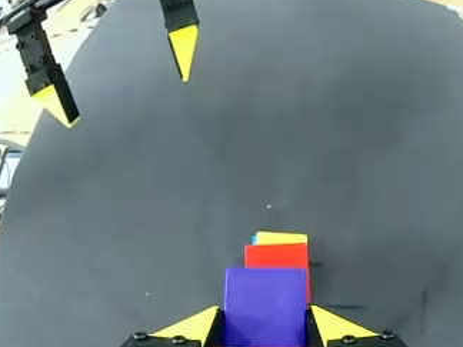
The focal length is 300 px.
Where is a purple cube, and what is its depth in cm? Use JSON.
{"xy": [263, 297], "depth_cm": 10.8}
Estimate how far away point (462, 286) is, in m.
0.247
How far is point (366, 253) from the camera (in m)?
0.262
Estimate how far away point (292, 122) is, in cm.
31.4
